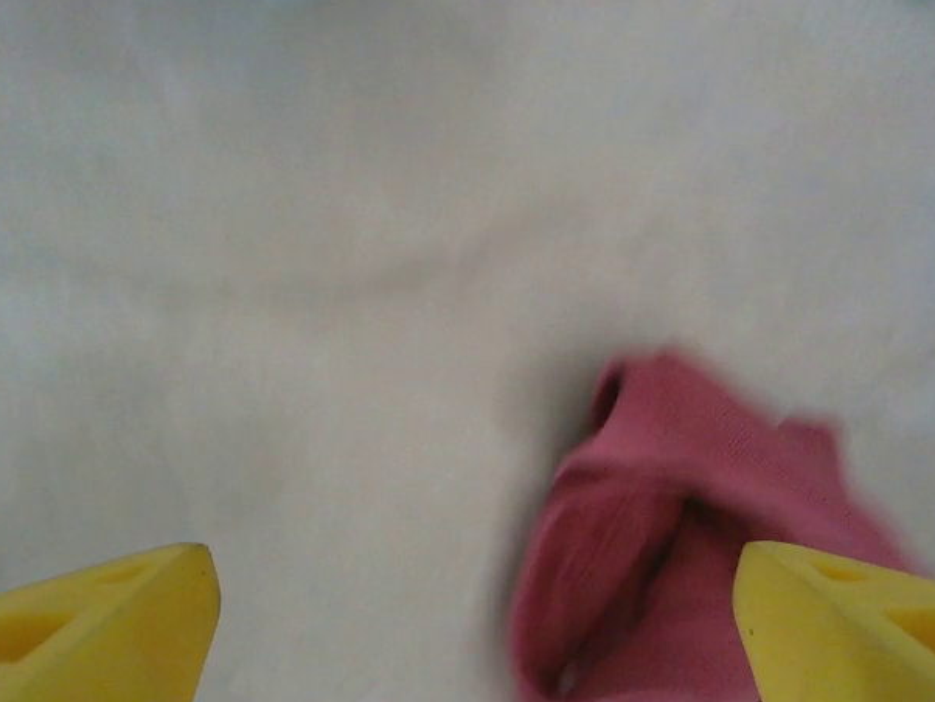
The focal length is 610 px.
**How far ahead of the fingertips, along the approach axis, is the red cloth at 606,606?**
4.3 inches

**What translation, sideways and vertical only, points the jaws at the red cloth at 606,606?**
Right: 2.2 inches and down: 5.2 inches

